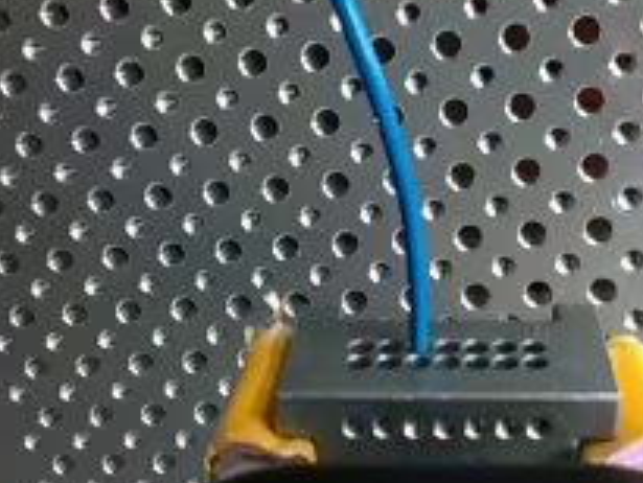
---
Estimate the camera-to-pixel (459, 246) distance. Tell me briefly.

Roughly 295 mm.

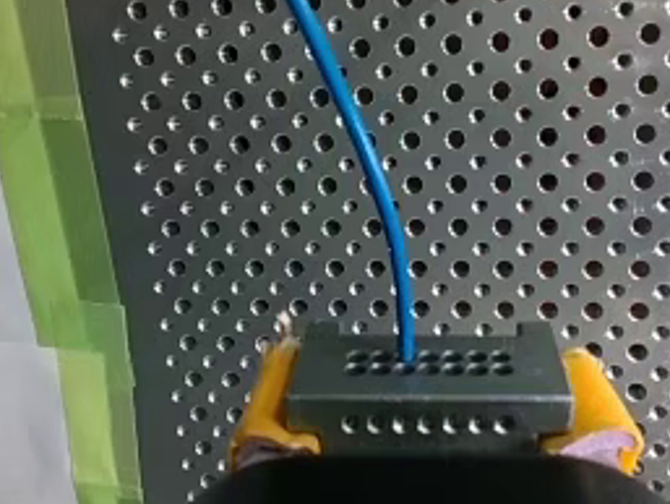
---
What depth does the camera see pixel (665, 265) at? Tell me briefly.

Depth: 333 mm.

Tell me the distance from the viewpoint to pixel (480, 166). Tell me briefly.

Estimated at 345 mm.

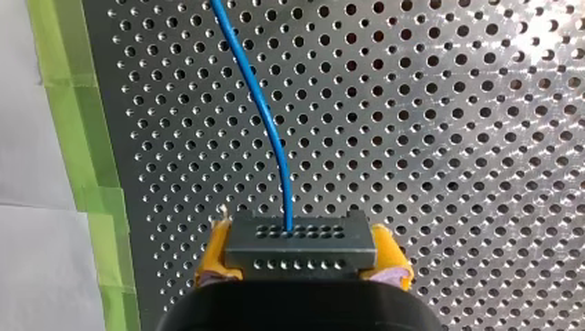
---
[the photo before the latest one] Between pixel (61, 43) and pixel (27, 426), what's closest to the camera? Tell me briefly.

Pixel (61, 43), it seems.

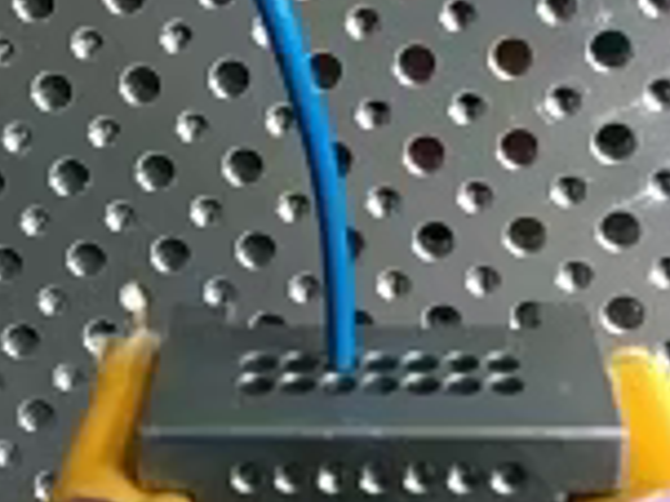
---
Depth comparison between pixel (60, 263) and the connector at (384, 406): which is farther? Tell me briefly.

Pixel (60, 263), by depth.

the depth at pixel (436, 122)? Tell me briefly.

Looks like 283 mm.

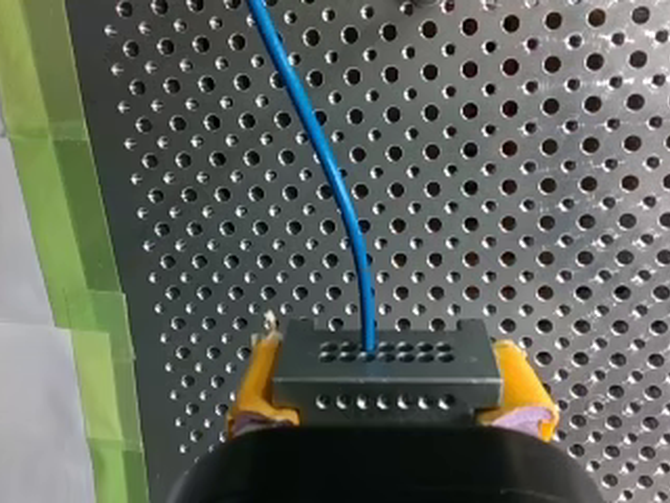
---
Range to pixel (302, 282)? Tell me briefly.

Maybe 372 mm.

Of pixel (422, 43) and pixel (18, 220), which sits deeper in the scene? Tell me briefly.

Pixel (18, 220) is the more distant one.

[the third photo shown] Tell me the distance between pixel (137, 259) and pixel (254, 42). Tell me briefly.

Just about 241 mm.

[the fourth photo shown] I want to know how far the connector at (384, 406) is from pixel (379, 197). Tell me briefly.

It comes to 184 mm.

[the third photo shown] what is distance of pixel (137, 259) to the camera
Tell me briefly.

Around 412 mm.

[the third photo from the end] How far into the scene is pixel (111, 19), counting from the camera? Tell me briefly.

Around 337 mm.

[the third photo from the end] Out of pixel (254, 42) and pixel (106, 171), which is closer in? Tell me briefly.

Pixel (254, 42) is nearer the lens.

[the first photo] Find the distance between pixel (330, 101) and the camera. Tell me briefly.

The camera is 289 mm from pixel (330, 101).

